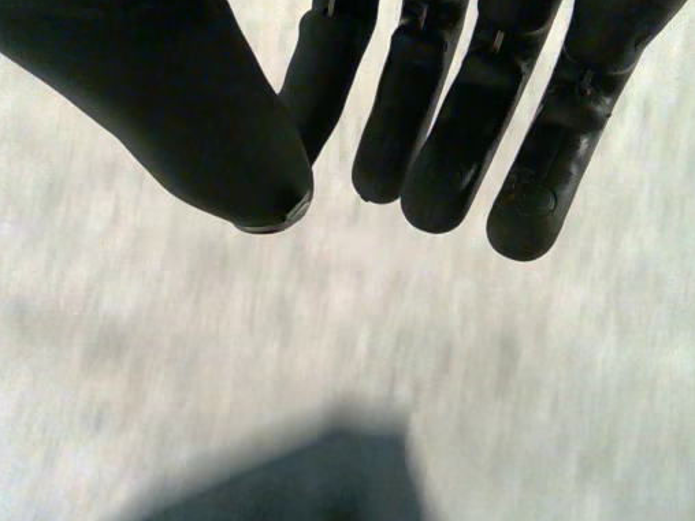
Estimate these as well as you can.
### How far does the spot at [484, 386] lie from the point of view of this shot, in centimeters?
46.1

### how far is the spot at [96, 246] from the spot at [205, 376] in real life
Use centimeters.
13.6

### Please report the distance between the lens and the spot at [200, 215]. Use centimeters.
44.2

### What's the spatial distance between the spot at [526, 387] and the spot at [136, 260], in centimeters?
34.3

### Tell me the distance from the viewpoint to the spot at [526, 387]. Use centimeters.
46.4

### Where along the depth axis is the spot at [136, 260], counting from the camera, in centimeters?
43.6

